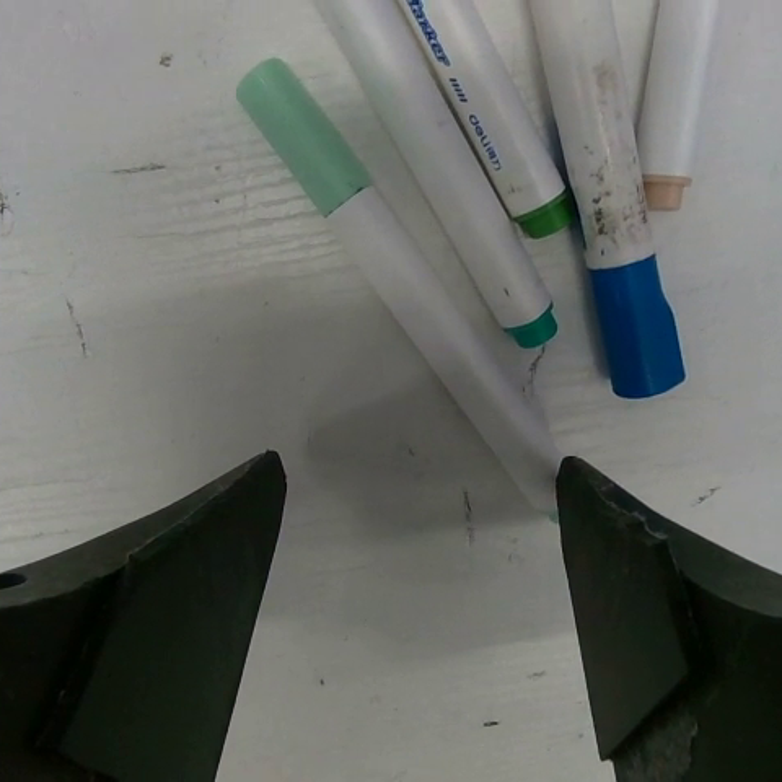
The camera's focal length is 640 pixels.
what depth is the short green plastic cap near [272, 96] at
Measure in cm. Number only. 13.1
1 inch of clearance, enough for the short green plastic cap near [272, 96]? Yes
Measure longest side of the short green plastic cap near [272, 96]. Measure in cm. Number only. 3.2
